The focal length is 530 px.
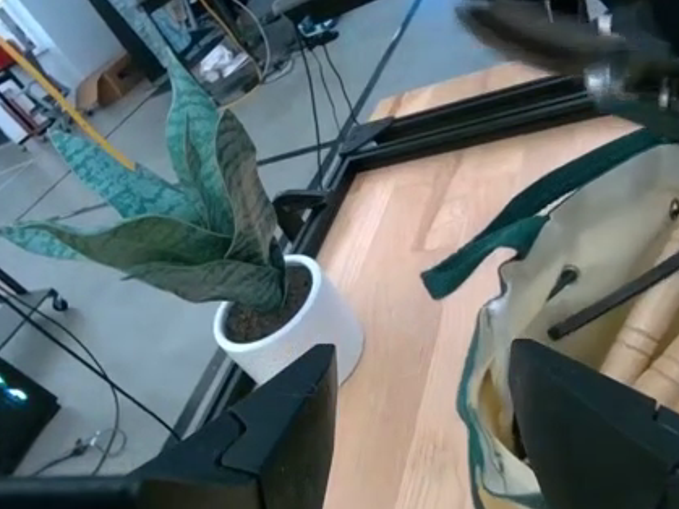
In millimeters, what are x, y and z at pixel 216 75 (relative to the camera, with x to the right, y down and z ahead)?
(-988, -1447, 4337)

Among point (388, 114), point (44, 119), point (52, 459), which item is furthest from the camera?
point (44, 119)

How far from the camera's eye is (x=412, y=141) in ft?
1.926

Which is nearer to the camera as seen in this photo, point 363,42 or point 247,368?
point 247,368

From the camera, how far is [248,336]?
0.385 meters

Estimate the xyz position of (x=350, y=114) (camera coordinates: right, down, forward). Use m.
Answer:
(0.069, -0.794, 3.000)

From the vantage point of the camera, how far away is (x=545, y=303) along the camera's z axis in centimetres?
21.4

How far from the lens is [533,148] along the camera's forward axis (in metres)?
0.499

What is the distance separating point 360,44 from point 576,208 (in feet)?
12.527

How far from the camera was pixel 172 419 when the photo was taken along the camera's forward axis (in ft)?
5.947

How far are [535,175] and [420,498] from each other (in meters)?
0.300

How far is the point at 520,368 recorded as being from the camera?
0.320 ft

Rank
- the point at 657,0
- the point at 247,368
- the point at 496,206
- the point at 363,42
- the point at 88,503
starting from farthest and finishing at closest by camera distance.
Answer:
the point at 363,42, the point at 496,206, the point at 247,368, the point at 657,0, the point at 88,503

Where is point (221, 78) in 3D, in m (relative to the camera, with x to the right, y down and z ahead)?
(-0.939, -1.405, 4.289)

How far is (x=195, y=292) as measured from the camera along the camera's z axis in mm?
332

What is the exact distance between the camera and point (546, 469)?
8.5 cm

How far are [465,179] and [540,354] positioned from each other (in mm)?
440

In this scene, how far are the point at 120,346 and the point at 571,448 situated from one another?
2.499m

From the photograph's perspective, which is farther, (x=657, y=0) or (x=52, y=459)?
(x=52, y=459)

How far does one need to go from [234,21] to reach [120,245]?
4.500 m

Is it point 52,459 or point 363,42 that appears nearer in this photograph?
point 52,459

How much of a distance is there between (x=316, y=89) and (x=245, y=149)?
11.137ft

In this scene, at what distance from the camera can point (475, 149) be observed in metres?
0.545
